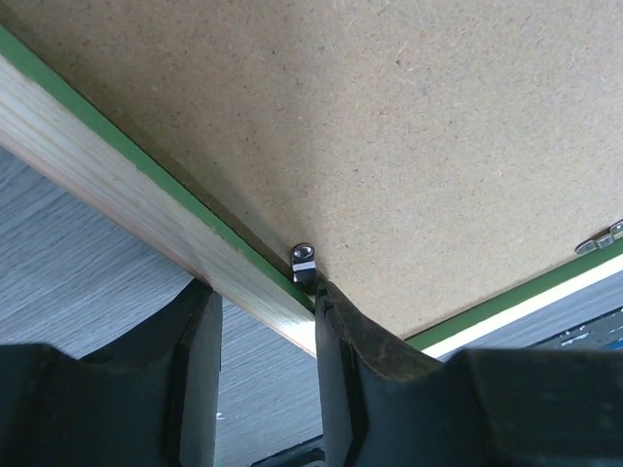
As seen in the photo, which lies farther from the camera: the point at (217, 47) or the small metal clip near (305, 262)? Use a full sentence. Comparing how far the point at (217, 47) and the small metal clip near (305, 262) are from the camera, the farther is the small metal clip near (305, 262).
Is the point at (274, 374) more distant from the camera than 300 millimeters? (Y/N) N
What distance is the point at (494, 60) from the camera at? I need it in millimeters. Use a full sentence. In this image, the depth of the point at (494, 60) is roughly 113 millimeters.
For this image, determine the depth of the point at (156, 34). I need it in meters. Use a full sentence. Measured from the camera, the point at (156, 34) is 0.08 meters away.
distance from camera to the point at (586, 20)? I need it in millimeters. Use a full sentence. From the lens, the point at (586, 20) is about 112 millimeters away.
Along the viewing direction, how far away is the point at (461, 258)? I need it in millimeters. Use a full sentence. The camera is separated from the point at (461, 258) by 176 millimeters.
